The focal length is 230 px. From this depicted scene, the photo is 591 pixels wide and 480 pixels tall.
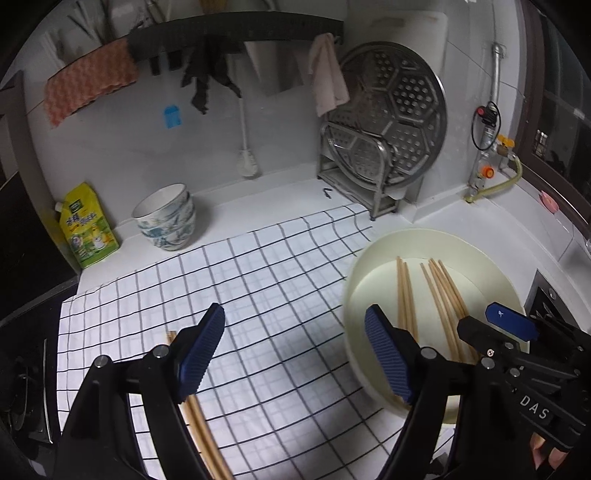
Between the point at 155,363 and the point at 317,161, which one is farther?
the point at 317,161

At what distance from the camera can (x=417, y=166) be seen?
328mm

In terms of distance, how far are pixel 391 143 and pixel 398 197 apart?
106mm

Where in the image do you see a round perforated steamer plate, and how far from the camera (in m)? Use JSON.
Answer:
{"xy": [391, 111], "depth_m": 0.329}

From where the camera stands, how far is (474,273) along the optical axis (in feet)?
0.96

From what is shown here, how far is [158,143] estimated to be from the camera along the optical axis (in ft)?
1.19

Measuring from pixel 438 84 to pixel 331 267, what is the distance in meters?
0.36

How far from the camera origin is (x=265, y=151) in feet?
1.62

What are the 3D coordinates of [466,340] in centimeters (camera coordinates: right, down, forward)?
(11.9, 6.5, 11.3)

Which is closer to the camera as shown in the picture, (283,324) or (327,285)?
(283,324)

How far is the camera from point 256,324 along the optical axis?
297mm

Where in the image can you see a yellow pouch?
(87,229)

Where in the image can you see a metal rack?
[354, 185]

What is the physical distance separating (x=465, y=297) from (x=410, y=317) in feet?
0.40

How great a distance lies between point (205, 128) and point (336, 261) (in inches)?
14.57

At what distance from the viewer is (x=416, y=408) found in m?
0.05

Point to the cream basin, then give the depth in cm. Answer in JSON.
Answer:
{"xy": [369, 266], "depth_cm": 31.5}

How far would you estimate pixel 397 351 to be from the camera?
7.5 centimetres

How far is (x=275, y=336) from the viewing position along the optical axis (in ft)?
0.93

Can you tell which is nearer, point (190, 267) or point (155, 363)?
point (155, 363)

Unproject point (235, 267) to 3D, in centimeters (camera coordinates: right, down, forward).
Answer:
(-9.9, 3.3, 36.8)

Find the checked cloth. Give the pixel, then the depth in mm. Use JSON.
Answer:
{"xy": [259, 281], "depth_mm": 350}
